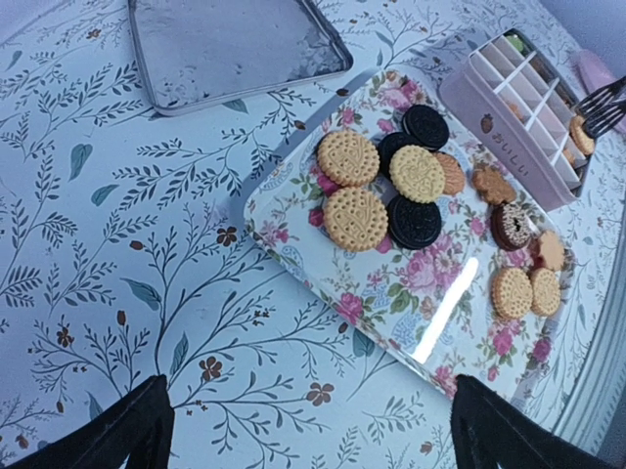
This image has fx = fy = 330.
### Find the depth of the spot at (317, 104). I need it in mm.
271 mm

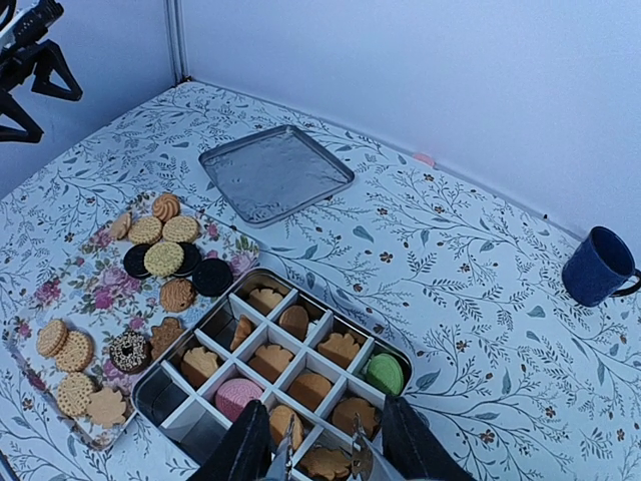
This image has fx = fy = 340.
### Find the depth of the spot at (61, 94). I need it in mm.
304 mm

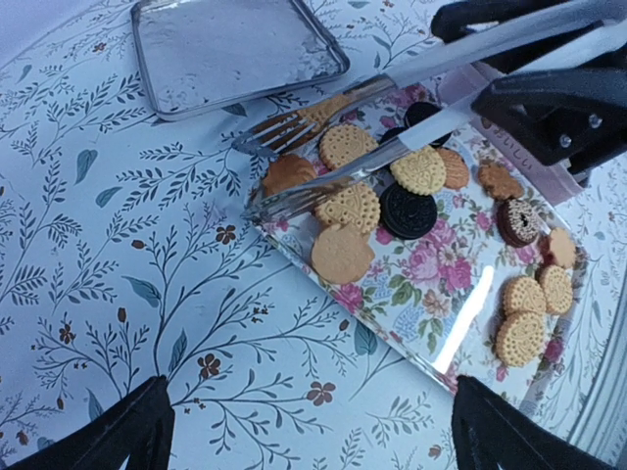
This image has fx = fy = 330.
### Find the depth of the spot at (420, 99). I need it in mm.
295 mm

